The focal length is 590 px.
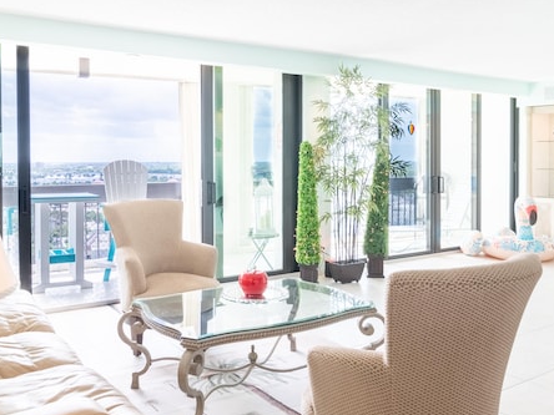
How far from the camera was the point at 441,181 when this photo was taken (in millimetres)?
8131

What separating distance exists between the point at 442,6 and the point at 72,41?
9.58 ft

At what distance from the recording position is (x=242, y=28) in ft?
16.3

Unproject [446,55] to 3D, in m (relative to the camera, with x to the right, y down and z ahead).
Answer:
(1.80, -1.62, 6.22)

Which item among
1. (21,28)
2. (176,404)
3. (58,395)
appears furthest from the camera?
(21,28)

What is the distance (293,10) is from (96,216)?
11.2 ft

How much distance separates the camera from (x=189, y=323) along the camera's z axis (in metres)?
3.09

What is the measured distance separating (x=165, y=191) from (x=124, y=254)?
2.49 metres

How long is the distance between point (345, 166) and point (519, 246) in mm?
2897

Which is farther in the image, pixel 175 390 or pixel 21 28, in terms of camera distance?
pixel 21 28

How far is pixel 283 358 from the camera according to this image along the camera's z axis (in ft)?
12.9

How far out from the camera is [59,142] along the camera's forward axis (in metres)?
5.85

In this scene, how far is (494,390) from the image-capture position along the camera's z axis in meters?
2.10

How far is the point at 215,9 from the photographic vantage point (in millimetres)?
4379

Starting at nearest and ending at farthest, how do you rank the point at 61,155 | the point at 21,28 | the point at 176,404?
the point at 176,404 < the point at 21,28 < the point at 61,155

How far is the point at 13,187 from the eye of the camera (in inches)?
200

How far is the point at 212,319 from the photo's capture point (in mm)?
3163

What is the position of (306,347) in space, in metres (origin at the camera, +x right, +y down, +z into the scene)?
(0.21, 0.99, 4.18)

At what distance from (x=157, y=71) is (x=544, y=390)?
506 centimetres

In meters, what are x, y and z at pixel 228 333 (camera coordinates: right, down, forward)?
(-0.23, 0.62, 2.91)

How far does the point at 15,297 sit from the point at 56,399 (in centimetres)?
181

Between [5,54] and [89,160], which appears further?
[89,160]
